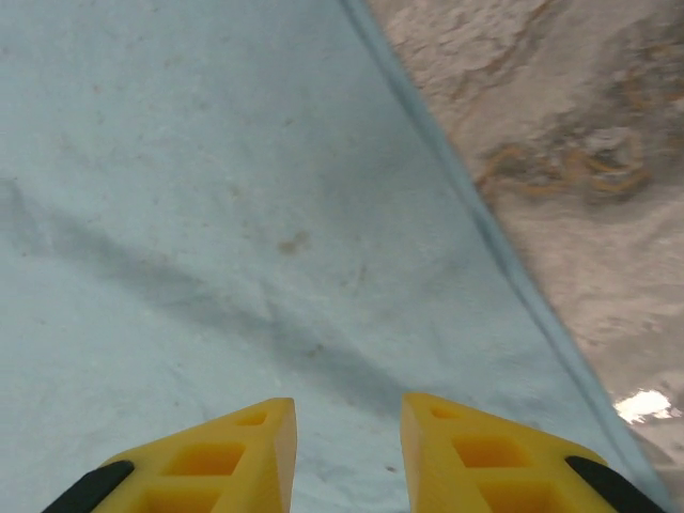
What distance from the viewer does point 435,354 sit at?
15.5cm

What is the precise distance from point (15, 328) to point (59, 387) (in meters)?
0.037

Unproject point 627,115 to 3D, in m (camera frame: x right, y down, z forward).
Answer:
(0.091, -0.045, 0.132)

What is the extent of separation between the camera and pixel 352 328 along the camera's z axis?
16.2 cm

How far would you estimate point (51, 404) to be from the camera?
0.204 meters

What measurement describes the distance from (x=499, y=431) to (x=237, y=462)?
0.149ft

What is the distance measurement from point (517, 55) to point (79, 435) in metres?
0.251

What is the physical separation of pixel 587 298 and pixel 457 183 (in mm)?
59

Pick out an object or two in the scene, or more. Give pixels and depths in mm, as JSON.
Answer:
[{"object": "t-shirt", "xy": [214, 214], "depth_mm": 171}]

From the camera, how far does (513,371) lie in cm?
14.8

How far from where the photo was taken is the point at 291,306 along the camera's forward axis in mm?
167

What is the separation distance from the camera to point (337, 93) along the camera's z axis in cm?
15.4

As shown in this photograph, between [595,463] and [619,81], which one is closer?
[595,463]

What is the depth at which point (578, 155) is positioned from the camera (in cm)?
13.6

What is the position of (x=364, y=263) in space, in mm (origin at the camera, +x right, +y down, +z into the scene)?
(8, 2, 158)

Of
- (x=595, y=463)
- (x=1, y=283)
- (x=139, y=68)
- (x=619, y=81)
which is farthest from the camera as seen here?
(x=1, y=283)

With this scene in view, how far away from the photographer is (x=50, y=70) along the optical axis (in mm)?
184

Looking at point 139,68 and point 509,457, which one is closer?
point 509,457
